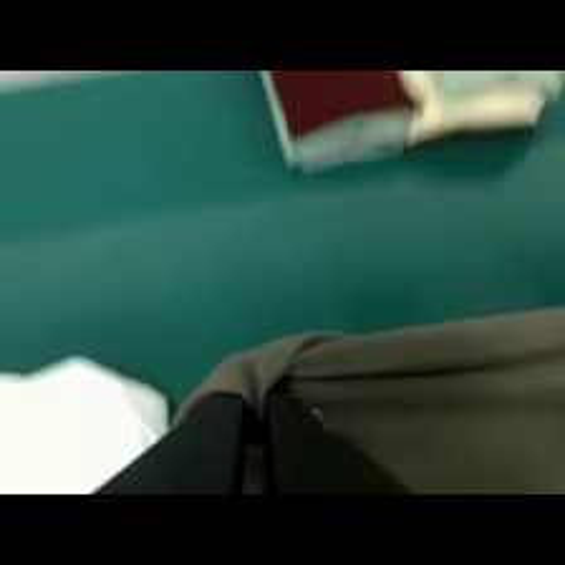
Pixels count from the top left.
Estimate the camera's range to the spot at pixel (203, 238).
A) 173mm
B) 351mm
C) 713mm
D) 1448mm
C
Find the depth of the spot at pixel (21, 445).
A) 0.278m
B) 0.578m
B
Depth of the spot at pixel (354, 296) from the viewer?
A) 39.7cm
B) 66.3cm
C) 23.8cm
B
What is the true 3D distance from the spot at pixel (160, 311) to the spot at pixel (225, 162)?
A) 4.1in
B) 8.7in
B
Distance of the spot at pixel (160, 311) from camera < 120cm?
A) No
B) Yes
B
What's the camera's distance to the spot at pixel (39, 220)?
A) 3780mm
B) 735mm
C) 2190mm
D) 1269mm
B
